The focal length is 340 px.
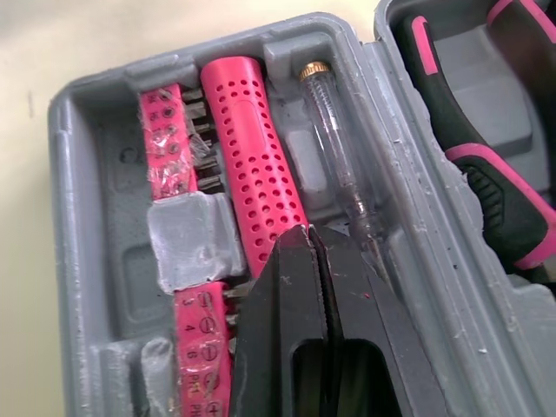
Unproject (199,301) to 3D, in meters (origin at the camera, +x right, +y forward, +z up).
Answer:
(-0.024, 0.106, -0.028)

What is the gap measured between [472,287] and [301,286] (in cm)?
6.0

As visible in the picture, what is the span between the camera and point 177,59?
0.128m

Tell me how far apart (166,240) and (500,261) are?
0.107 metres

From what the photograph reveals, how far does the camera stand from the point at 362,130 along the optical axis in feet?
0.378

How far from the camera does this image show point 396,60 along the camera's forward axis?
4.67 inches

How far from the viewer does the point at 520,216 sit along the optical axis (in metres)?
0.102

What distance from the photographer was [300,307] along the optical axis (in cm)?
6.2

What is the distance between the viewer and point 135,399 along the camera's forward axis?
10.5cm

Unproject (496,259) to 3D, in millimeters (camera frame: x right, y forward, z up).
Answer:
(66, 101, -15)

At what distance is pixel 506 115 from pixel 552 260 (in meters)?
0.053

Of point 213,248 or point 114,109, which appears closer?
point 213,248

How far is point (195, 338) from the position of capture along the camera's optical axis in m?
0.103

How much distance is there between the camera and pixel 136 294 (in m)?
0.118

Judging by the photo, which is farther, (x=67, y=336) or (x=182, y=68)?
(x=182, y=68)

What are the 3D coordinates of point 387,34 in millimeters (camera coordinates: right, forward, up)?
(40, 121, 64)

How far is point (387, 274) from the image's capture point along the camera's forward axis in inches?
4.16

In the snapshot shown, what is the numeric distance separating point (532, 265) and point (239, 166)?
0.321 feet

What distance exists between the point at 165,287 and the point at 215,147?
5.4 centimetres

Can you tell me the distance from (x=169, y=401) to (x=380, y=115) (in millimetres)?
112
